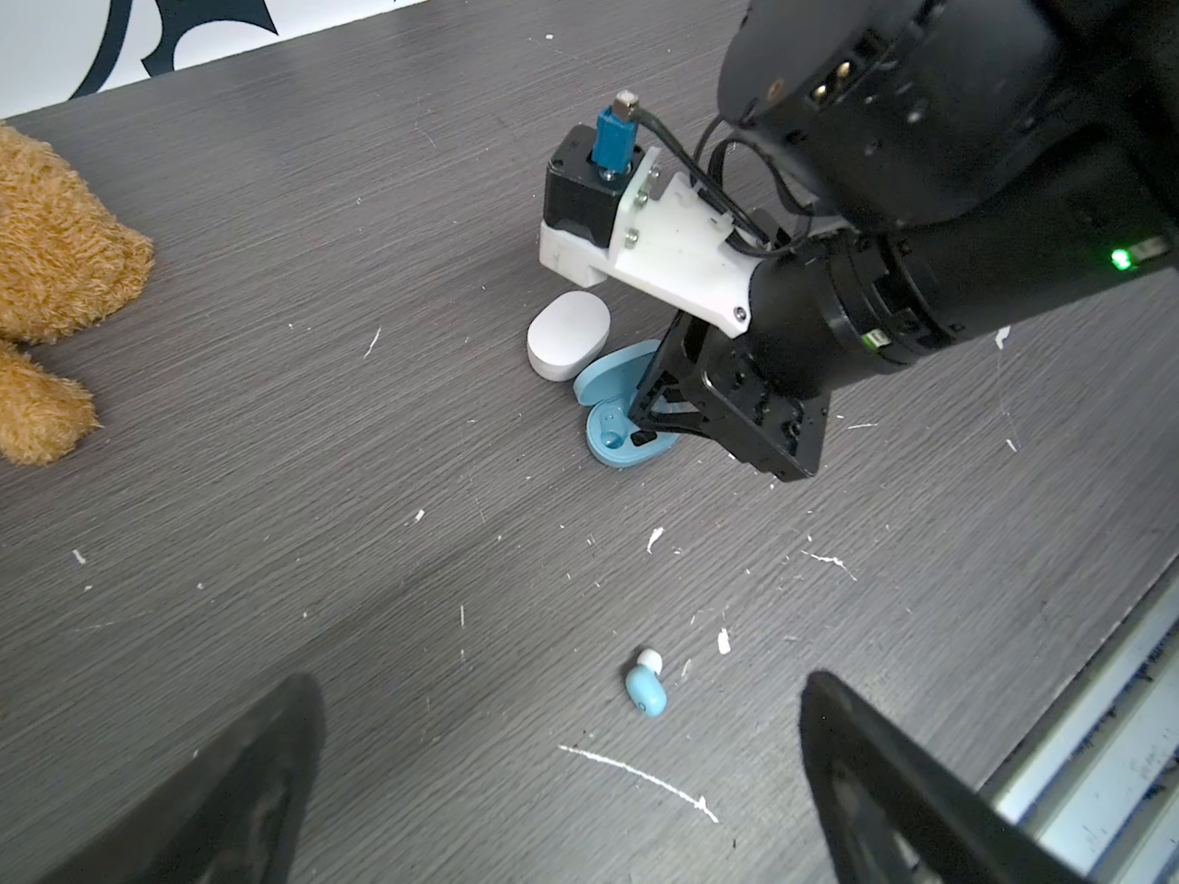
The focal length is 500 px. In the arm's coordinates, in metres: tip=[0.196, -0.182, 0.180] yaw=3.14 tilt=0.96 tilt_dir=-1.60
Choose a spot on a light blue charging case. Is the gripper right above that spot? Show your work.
Light blue charging case: pixel (603, 388)
Where the gripper would land: (536, 708)
Offset right in the image ≈ 0.036 m
Offset up in the image ≈ 0.150 m
Image right, in the arm's axes = (cos(yaw), sin(yaw)) = (cos(3.14), sin(3.14)) = (-1.000, 0.002)
Image up, in the arm's axes = (-sin(yaw), cos(yaw)) = (-0.002, -1.000)
Move = offset right · image right + offset up · image up = 0.036 · (-1.000, 0.002) + 0.150 · (-0.002, -1.000) = (-0.036, -0.150) m
Goal = tip + move = (0.196, -0.182) + (-0.036, -0.150) = (0.160, -0.332) m
Length of the move = √((-0.036)² + (-0.150)²) = 0.154 m
Lined up (within 0.02 m)? 0.154 ≥ 0.02, so no
